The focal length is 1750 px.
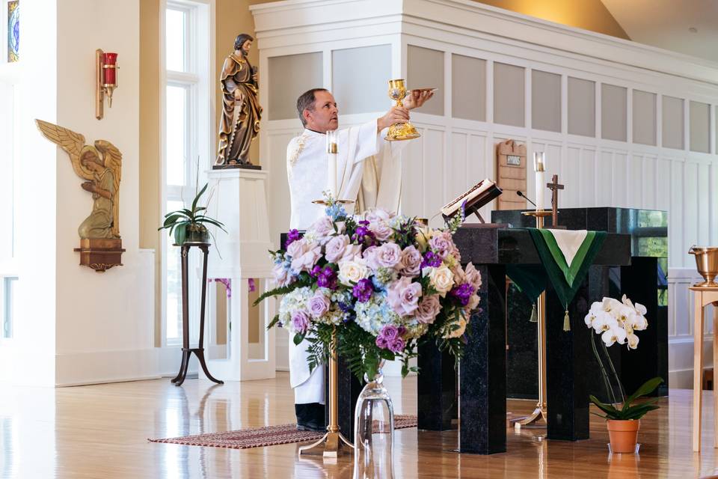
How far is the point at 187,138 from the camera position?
1653cm

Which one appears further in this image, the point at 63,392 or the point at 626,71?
the point at 626,71

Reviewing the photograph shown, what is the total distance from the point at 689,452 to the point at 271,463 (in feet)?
6.86

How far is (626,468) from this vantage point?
7.81 m

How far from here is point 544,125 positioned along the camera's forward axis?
1846cm

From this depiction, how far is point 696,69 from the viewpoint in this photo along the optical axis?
21.6 m

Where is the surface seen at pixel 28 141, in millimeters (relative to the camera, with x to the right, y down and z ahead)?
(-2738, -809, 14502)

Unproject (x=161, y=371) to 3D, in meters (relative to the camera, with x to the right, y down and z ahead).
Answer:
(-1.75, 1.17, 15.46)

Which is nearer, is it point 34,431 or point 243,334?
point 34,431

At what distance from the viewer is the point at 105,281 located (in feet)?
48.2

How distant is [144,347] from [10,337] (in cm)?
131

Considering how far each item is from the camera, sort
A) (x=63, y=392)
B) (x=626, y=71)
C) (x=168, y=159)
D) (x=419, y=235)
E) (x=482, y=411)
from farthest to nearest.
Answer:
(x=626, y=71)
(x=168, y=159)
(x=63, y=392)
(x=482, y=411)
(x=419, y=235)

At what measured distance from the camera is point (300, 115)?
9551 millimetres

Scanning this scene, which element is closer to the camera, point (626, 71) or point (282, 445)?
point (282, 445)

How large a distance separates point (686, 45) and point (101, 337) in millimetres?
10784

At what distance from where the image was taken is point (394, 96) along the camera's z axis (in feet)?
27.3

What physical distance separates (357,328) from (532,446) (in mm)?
3613

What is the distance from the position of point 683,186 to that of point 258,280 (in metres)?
7.24

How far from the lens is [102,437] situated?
9492mm

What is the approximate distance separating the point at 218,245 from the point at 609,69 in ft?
21.1

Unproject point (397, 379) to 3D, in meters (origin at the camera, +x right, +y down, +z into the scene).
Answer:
(0.33, 1.19, 14.83)

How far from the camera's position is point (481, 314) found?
27.2ft

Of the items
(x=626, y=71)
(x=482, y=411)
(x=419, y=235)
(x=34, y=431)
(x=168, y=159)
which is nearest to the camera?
(x=419, y=235)
